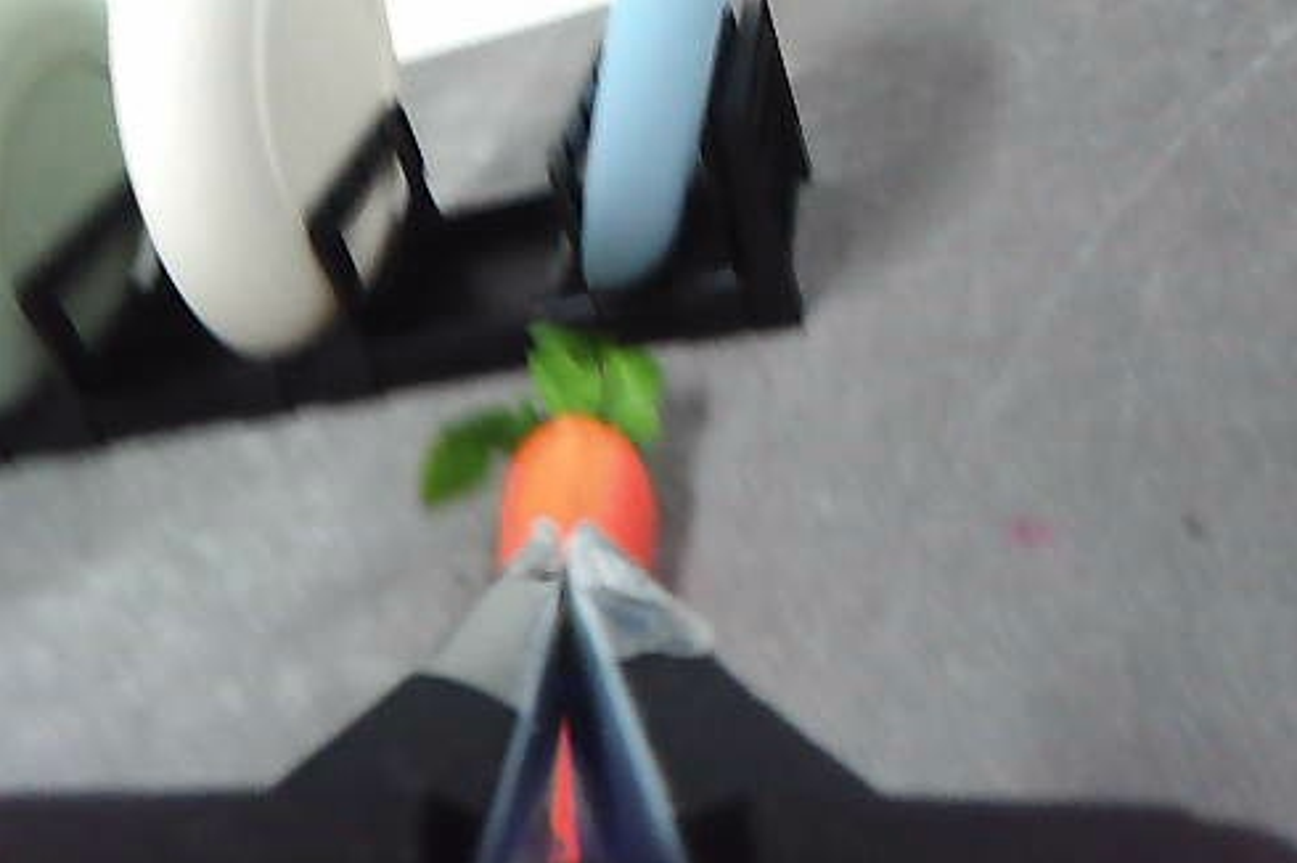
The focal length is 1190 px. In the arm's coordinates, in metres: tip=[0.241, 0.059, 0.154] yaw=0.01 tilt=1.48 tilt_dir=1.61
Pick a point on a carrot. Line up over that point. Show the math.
Carrot: at (581, 485)
Going straight down, the gripper lands: below the image
Gap right in the image ≈ -0.024 m
Gap up in the image ≈ 0.156 m
Image right, in the arm's axes = (cos(yaw), sin(yaw)) = (cos(0.01), sin(0.01)) = (1.000, 0.010)
Image up, in the arm's axes = (-sin(yaw), cos(yaw)) = (-0.010, 1.000)
Move = gap right * image right + gap up * image up = -0.024 * (1.000, 0.010) + 0.156 * (-0.010, 1.000) = (-0.026, 0.156) m
Target = tip + move = (0.241, 0.059) + (-0.026, 0.156) = (0.215, 0.215) m
Length of the move = sqrt((-0.026)^2 + 0.156^2) = 0.158 m
Lined up to begin with (within 0.02 m)? 0.158 >= 0.02, so no
